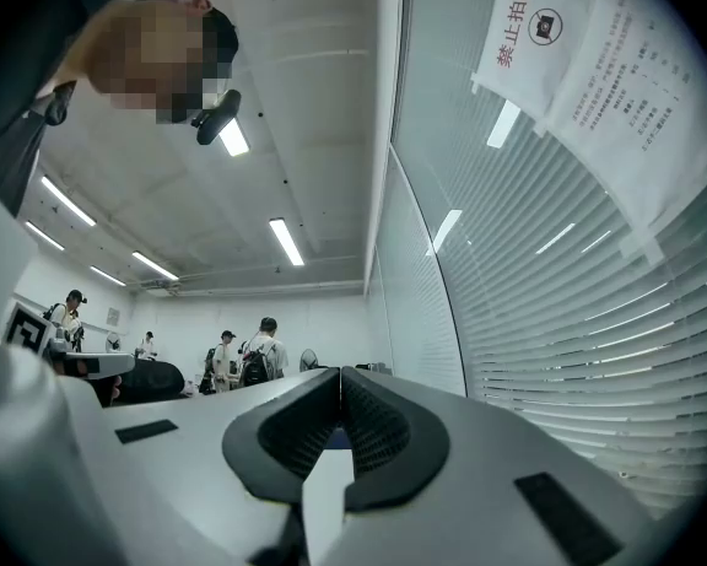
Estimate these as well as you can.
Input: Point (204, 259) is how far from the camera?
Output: 4.181 metres.
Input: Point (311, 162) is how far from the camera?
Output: 2.211 metres.
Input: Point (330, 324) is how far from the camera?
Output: 4.208 metres.
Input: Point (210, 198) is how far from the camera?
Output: 2.544 metres.
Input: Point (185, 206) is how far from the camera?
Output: 2.556 metres.
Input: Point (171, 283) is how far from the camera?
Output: 3.982 metres.
